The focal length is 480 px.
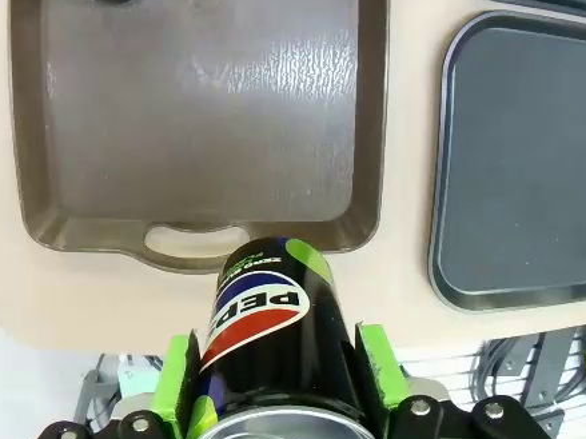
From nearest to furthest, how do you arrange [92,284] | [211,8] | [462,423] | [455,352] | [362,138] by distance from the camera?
1. [462,423]
2. [211,8]
3. [362,138]
4. [92,284]
5. [455,352]

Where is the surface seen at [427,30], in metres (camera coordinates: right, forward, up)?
(0.107, 0.351, 0.148)

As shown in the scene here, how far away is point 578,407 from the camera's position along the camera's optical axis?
700 millimetres

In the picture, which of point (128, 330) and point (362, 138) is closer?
point (362, 138)

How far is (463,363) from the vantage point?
635mm

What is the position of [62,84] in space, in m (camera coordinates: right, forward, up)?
(-0.183, 0.345, 0.107)

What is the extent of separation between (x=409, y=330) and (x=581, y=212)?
203mm

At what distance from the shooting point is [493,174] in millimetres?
392

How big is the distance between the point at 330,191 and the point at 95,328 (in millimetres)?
251

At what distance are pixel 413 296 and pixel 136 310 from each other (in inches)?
9.78

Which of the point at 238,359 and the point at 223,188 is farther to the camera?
the point at 223,188

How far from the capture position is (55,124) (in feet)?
1.167

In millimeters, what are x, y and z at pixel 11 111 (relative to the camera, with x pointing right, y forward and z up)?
(-218, 325, 83)

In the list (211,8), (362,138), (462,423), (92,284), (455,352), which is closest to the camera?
(462,423)

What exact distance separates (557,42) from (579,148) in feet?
0.329

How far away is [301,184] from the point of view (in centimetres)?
38.4

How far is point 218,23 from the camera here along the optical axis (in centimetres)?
33.9

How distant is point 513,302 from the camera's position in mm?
428

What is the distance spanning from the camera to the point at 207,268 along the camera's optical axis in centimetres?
36.6

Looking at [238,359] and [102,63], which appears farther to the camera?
[102,63]

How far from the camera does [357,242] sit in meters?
0.380

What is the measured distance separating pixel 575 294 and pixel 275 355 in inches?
16.76

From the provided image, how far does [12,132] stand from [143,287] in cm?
17.3
